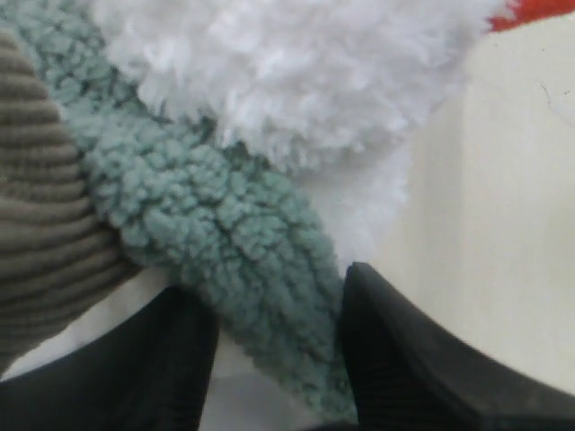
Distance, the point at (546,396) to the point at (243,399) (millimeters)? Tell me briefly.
The straight-line distance between the point at (546,396) and the point at (243,399) is 138 mm.
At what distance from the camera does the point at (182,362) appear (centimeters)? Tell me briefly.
The distance between the lens and the point at (182,362) is 8.4 cm.
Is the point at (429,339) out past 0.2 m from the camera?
nope
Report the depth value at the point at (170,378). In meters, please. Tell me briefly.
The z-distance from the camera to the point at (170,378) is 0.074 m.
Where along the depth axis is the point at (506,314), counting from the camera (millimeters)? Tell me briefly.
Seen from the camera, the point at (506,314) lies at a depth of 236 mm.
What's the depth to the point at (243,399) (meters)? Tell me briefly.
Measured from the camera, the point at (243,399) is 0.175 m away.
